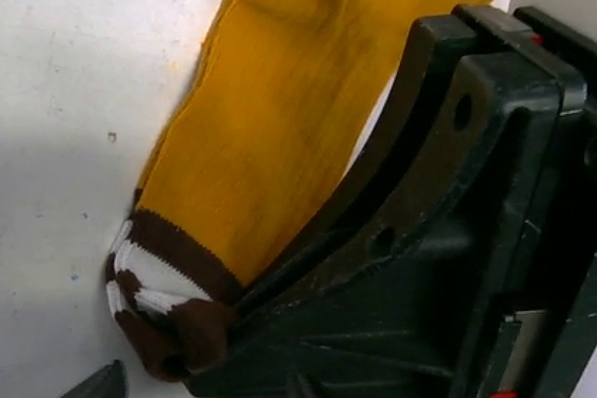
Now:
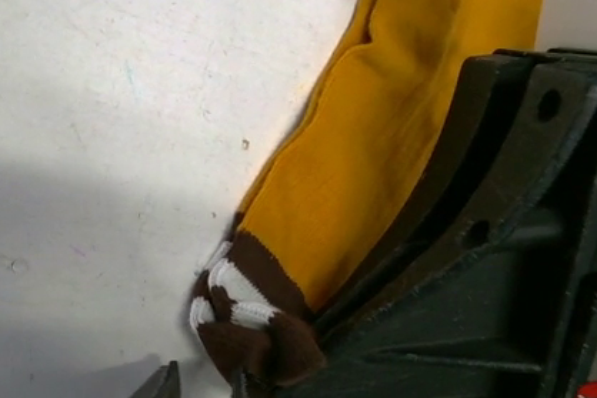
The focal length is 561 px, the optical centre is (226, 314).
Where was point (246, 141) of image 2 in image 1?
[113, 134]
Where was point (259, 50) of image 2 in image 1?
[113, 34]
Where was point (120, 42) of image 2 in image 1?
out of view
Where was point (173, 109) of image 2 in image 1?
[17, 112]
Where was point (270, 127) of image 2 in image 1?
[140, 114]
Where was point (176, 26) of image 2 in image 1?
[5, 22]
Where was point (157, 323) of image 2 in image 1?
[36, 332]
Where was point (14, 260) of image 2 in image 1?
out of view
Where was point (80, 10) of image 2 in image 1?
out of view
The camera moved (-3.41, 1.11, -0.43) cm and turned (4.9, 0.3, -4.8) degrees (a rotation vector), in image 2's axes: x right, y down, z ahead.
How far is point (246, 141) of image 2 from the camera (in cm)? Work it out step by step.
Match in image 1: (113, 134)
Lens distortion: small
Corrected for the turn = (113, 134) rotated by (-4.9, -0.3, 4.8) degrees = (126, 177)
Parallax in x = 126 - 246 = -120 px
Pixels from centre = 126 - 226 = -100 px
Depth = (focal length * move right - pixels from centre * move ahead) / parallax = (561 * (-3.41) - (-100) * (-0.43)) / (-120) = (-1913.01 - 43) / (-120) = -1956.01 / (-120) = 16.3 cm
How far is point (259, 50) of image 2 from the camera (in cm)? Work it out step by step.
Match in image 1: (113, 34)
Lens distortion: small
Corrected for the turn = (113, 34) rotated by (-4.9, -0.3, 4.8) degrees = (135, 83)
Parallax in x = 135 - 259 = -124 px
Pixels from centre = 135 - 226 = -91 px
Depth = (focal length * move right - pixels from centre * move ahead) / parallax = (561 * (-3.41) - (-91) * (-0.43)) / (-124) = (-1913.01 - 39.13) / (-124) = -1952.14 / (-124) = 15.7 cm
